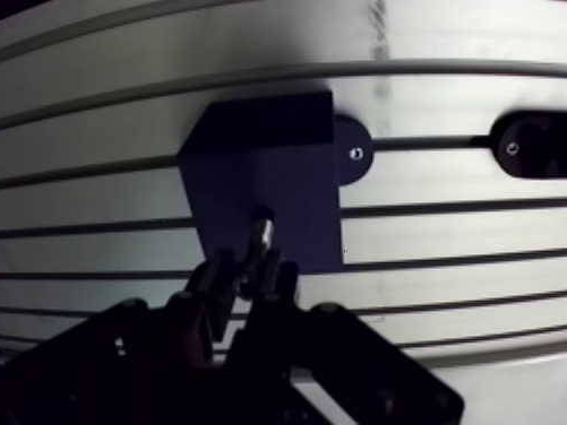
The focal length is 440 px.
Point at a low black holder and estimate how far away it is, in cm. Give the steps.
Location: (272, 154)
Opposite edges: (177, 157), (339, 186)
Size in the image = sqrt((339 - 177)^2 + (186 - 157)^2) = 165 px
Physical size: about 7.7 cm
Distance from the camera = focal length * physical size / size in the image = 440 * 7.7 / 165 = 20.5 cm
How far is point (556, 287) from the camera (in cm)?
33.9
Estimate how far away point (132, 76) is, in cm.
23.4
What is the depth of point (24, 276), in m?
0.34
